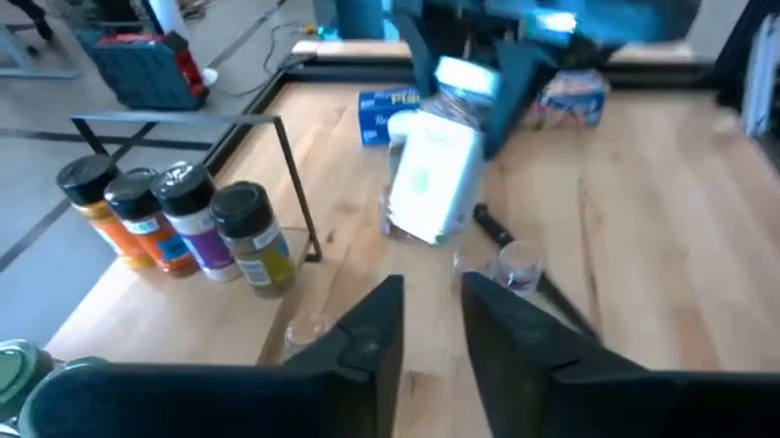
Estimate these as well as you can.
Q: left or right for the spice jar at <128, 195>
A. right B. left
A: B.
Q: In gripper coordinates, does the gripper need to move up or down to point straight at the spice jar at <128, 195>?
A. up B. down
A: B.
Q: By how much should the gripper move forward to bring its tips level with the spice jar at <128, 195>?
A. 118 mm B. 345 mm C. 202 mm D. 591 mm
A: C.
